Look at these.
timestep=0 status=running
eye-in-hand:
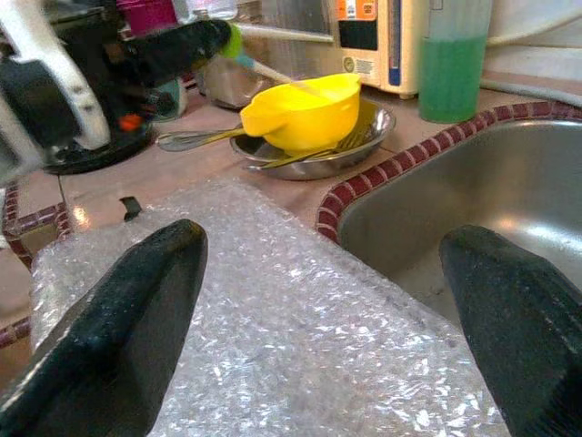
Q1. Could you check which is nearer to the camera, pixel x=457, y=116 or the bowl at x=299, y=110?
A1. bowl at x=299, y=110

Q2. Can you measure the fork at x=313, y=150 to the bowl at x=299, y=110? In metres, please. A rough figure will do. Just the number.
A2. 0.04

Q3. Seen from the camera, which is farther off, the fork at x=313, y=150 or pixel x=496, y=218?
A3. pixel x=496, y=218

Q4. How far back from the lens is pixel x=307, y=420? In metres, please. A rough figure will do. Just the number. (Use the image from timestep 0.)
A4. 0.14

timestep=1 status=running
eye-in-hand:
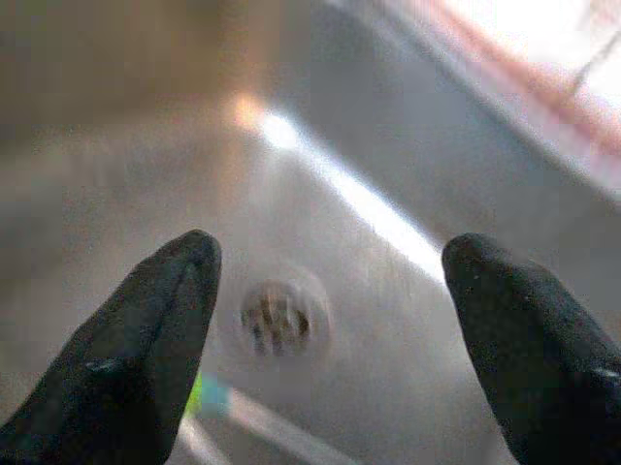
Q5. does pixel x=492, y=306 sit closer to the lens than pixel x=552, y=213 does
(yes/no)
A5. yes

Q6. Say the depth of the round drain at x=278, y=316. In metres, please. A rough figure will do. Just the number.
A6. 0.28

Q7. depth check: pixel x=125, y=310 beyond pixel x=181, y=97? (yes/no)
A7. no

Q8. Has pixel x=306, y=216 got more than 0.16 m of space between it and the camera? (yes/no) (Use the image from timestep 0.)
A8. yes

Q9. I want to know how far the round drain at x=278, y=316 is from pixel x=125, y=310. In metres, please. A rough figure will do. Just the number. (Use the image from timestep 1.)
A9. 0.22

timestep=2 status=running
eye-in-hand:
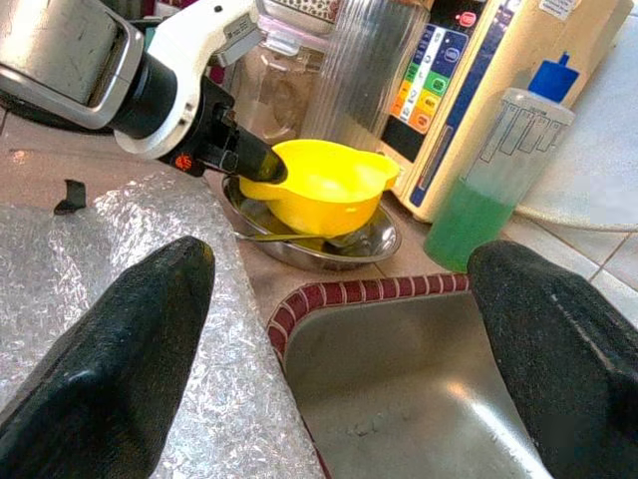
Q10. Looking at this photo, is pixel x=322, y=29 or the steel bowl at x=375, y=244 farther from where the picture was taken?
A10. pixel x=322, y=29

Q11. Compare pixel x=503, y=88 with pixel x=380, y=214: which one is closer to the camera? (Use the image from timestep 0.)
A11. pixel x=380, y=214

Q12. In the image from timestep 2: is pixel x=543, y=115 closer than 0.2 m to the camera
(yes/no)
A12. no

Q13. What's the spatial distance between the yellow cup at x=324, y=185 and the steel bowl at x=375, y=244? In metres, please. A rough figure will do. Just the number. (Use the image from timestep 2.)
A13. 0.07

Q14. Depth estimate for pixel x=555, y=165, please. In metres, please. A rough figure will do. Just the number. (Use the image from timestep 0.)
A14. 0.39

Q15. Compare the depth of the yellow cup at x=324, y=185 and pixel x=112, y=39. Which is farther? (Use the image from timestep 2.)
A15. yellow cup at x=324, y=185

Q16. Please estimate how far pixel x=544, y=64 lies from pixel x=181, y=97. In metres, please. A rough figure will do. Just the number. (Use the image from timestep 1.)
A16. 0.27

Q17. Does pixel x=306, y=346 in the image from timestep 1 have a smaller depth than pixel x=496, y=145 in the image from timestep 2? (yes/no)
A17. yes

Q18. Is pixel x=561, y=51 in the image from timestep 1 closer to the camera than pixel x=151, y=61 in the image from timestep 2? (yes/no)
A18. no

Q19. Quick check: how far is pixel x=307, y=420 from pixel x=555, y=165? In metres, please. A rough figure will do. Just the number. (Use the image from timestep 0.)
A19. 0.40

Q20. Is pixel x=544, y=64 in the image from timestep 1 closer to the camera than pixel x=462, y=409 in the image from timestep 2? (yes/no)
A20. yes

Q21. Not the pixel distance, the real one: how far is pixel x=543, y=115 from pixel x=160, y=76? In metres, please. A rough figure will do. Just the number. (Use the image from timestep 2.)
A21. 0.29

